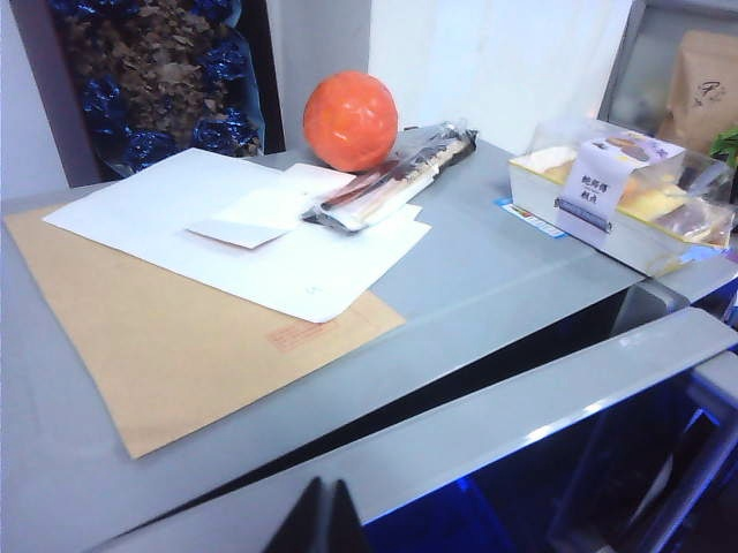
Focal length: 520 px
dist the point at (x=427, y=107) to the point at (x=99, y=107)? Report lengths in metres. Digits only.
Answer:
0.398
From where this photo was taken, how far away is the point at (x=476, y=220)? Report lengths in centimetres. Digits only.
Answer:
37.6
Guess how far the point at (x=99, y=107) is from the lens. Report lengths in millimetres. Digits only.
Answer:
484
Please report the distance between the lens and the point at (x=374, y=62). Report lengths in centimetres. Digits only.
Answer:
61.6
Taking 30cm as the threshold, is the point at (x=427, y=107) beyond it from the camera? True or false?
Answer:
true
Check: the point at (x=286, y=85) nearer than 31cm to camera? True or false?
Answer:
false
